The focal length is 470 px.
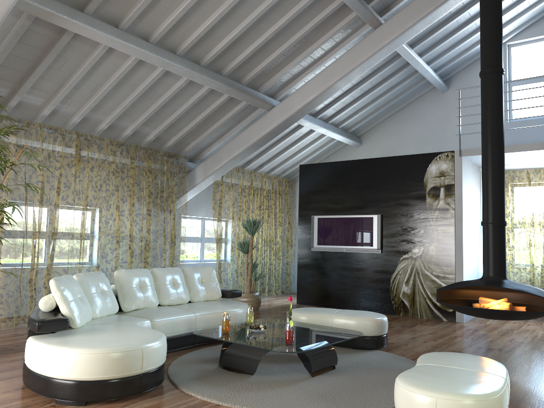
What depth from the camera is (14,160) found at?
10.5 m

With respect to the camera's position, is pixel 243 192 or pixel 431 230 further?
pixel 243 192

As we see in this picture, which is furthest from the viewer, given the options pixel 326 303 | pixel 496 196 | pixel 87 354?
pixel 326 303

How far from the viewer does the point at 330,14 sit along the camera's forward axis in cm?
620

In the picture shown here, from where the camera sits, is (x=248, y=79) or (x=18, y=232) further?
(x=18, y=232)

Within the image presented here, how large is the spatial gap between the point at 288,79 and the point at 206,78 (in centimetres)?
162

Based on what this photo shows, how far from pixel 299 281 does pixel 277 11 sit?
15.7 feet

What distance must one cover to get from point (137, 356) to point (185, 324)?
148 cm

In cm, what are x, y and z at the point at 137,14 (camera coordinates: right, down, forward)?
(-146, -205, 511)

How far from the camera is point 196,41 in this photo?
19.0 ft

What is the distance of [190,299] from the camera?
5468 mm

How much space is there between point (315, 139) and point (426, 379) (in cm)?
734

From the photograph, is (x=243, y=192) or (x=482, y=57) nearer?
(x=482, y=57)

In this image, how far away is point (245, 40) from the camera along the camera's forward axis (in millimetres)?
6181

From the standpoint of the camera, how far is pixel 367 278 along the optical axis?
794 cm

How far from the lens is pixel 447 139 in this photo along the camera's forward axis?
9004 mm

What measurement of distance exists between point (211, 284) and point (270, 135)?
2.85 metres

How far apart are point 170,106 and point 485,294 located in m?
4.87

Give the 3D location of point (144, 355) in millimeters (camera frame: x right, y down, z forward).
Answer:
(-898, 1067, 3326)

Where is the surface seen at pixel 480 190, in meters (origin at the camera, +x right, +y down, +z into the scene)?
(3.60, -0.22, 8.13)

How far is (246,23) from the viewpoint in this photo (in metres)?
5.82

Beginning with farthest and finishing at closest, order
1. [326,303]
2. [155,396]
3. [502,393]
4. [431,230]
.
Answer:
1. [326,303]
2. [431,230]
3. [155,396]
4. [502,393]

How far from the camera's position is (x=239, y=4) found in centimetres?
558
